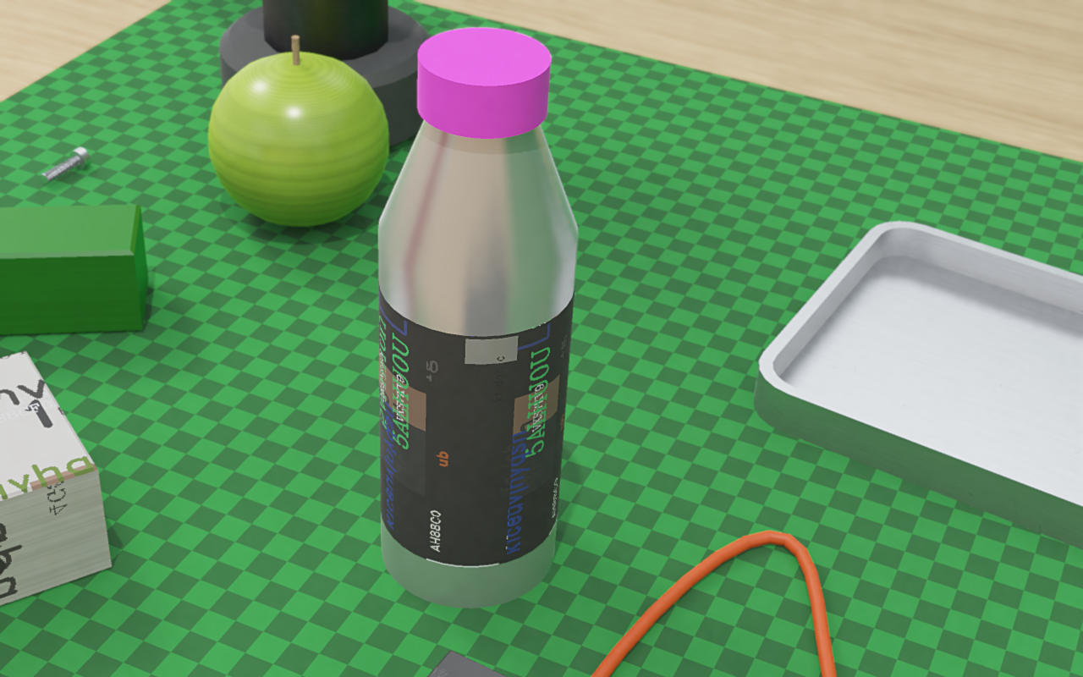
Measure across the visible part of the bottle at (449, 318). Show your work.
Real span ≈ 4.7 cm
Endpoints: (378, 318), (572, 318)
Span in the image = 572 - 378 = 194 px
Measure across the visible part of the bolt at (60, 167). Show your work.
Real span ≈ 2.1 cm
Endpoints: (40, 178), (89, 154)
Span in the image = sqrt((89 - 40)^2 + (178 - 154)^2) = 55 px
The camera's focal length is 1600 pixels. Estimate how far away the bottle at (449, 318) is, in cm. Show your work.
Depth = focal length * real span / span in the image = 1600 * 4.7 / 194 = 38.8 cm
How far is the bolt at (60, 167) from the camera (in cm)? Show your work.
Depth = focal length * real span / span in the image = 1600 * 2.1 / 55 = 61.1 cm
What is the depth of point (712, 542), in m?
0.46
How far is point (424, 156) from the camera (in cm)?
36.8
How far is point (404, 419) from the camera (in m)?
0.40
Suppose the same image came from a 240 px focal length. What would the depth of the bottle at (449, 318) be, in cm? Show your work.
Depth = focal length * real span / span in the image = 240 * 4.7 / 194 = 5.8 cm
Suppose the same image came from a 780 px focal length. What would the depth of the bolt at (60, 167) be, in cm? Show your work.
Depth = focal length * real span / span in the image = 780 * 2.1 / 55 = 29.8 cm
